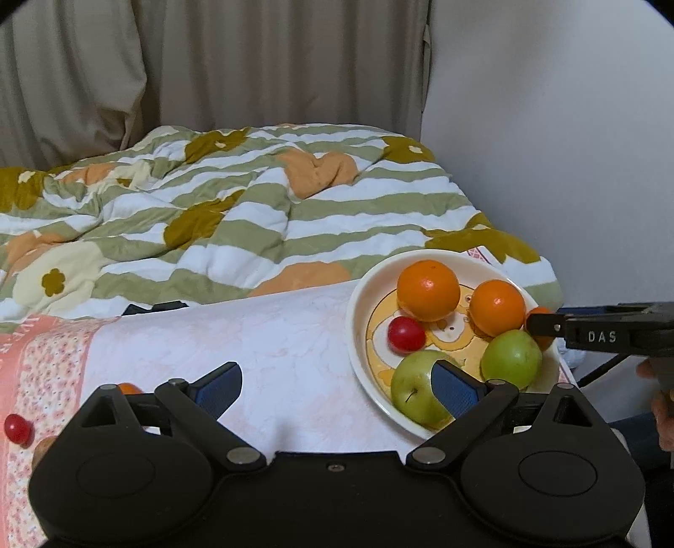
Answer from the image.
Along the optical axis, the spot at pixel 148,172 is offset behind the red cherry tomato near 405,334 by 53.9 centimeters.
Along the camera's viewing axis, the spot at pixel 209,335 is 26.8 centimeters out.
Relative to the camera, the spot at pixel 557,216 sits at a depth of 64.2 centimeters.
The cloth-covered tabletop near 261,337 has a depth from the camera of 27.2 centimeters.
Between the green apple near 418,392 and the spot at pixel 406,79, the lens is nearest to the green apple near 418,392.
The camera depth at the spot at pixel 132,487 is 4.3 centimeters.
The z-distance from the camera to the spot at pixel 333,382 is 24.9 centimeters.
